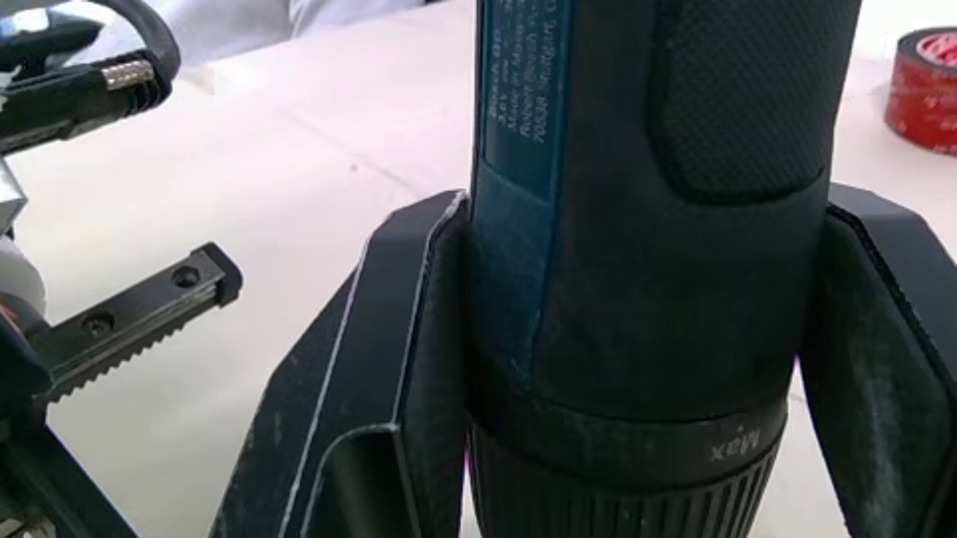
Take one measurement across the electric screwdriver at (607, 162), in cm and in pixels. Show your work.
Actual size ≈ 3.3 cm
Opposite edges: (476, 159), (829, 169)
Size in pixels = √((829 − 476)² + (169 − 159)²) = 353 px
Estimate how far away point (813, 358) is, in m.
0.082
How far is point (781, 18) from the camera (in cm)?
6.3
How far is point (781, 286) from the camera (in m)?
0.074
